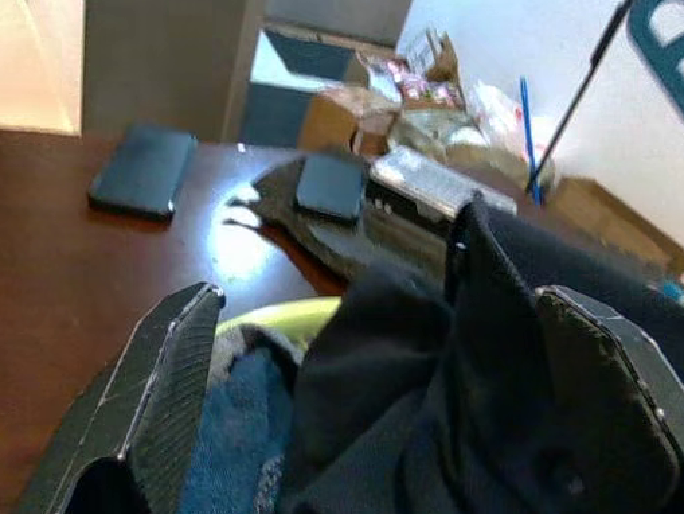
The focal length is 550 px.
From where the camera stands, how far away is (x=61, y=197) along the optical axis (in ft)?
1.498

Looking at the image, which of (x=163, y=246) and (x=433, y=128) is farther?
(x=433, y=128)

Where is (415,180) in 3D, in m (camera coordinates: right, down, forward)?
(0.077, -0.079, 0.563)

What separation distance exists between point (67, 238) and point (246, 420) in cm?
27.5

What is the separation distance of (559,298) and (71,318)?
1.125ft

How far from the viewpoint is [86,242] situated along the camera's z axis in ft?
1.386

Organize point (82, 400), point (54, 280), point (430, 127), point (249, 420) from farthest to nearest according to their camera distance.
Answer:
1. point (430, 127)
2. point (54, 280)
3. point (249, 420)
4. point (82, 400)

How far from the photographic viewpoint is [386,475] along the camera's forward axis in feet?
0.523

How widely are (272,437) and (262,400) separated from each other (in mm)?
17

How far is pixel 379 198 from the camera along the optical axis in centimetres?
55.8

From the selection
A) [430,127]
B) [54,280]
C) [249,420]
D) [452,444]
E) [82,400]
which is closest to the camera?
[82,400]

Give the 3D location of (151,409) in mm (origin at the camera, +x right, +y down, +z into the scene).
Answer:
(-26, 21, 75)

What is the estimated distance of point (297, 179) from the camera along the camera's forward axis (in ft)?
1.815

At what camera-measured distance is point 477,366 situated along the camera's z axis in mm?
134

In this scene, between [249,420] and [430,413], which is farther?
[249,420]

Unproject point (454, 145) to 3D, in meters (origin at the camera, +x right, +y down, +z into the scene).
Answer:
(0.328, -0.321, 1.561)

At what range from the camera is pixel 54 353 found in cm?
33.9

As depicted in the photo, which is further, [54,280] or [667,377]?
[54,280]

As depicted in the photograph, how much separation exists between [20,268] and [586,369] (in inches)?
15.65

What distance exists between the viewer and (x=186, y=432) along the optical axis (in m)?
0.089

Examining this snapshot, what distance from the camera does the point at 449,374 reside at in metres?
0.148
